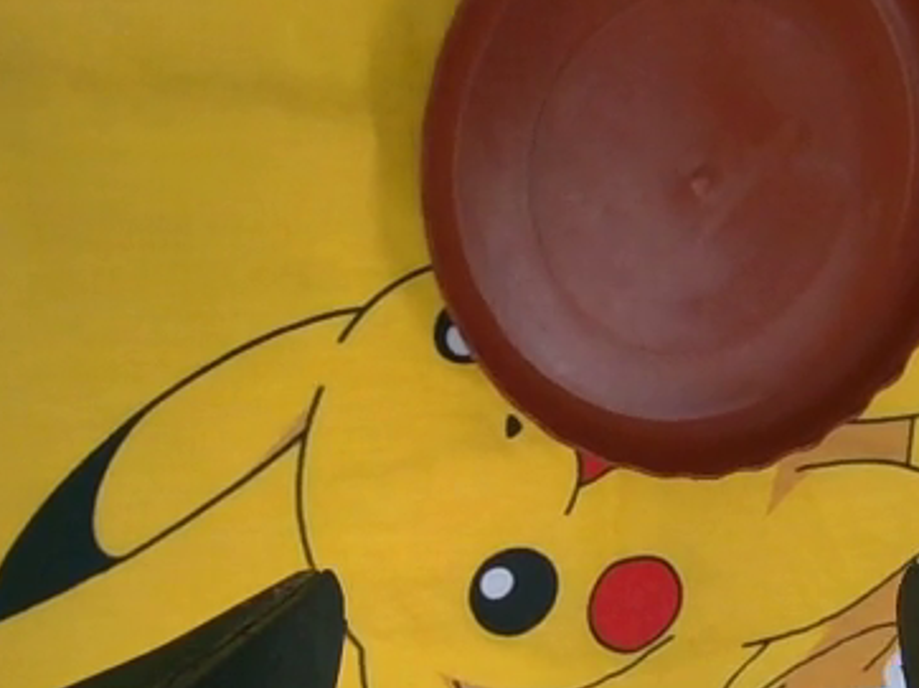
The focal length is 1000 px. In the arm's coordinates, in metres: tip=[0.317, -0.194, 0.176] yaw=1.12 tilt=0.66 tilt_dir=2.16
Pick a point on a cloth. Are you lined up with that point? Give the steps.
Cloth: pixel (125, 361)
Where the gripper would land if lowered vertically: (427, 375)
Offset right in the picture ≈ -0.079 m
Offset up in the picture ≈ 0.011 m
Picture right, in the arm's axes = (cos(yaw), sin(yaw)) = (cos(1.12), sin(1.12)) = (0.436, 0.900)
Picture up, in the arm's axes = (-sin(yaw), cos(yaw)) = (-0.900, 0.436)
Move = offset right × picture right + offset up × picture up = -0.079 × (0.436, 0.900) + 0.011 × (-0.900, 0.436) = (-0.044, -0.066) m
New position = tip + move = (0.317, -0.194) + (-0.044, -0.066) = (0.273, -0.260) m
Distance to move = √((-0.044)² + (-0.066)²) = 0.079 m
Lined up (within 0.02 m)? 0.079 ≥ 0.02, so no
